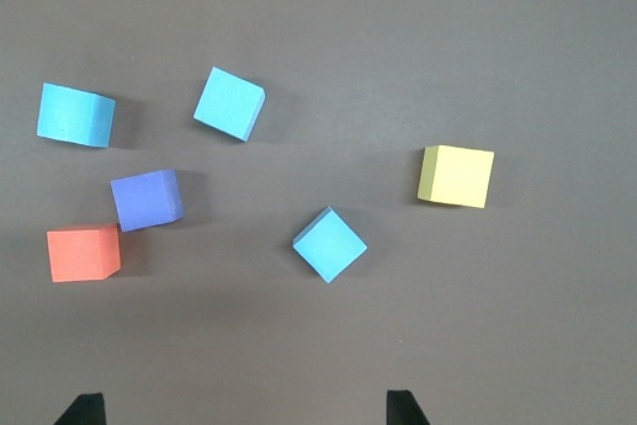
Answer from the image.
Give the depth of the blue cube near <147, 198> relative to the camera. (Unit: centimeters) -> About 53.8 centimeters.
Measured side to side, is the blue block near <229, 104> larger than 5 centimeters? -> yes
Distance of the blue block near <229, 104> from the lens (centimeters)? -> It's roughly 51.8 centimeters from the lens.
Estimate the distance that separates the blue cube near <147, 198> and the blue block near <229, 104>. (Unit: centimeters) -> ~14.1 centimeters
